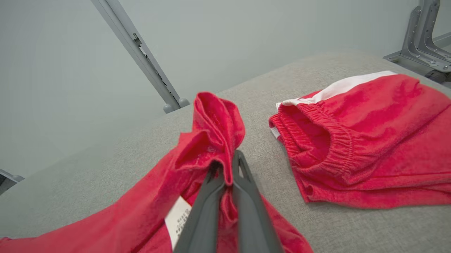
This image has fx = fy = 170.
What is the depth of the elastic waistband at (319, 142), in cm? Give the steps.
Real size ≈ 5.1 cm
Endpoints: (290, 159), (345, 128)
Size in pixels = √((345 - 290)² + (159 - 128)²) = 63 px
Depth = focal length · real size / size in pixels = 170 · 5.1 / 63 = 13.8 cm
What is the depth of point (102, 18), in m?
0.514
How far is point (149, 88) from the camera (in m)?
0.674
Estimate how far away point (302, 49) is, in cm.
63.7
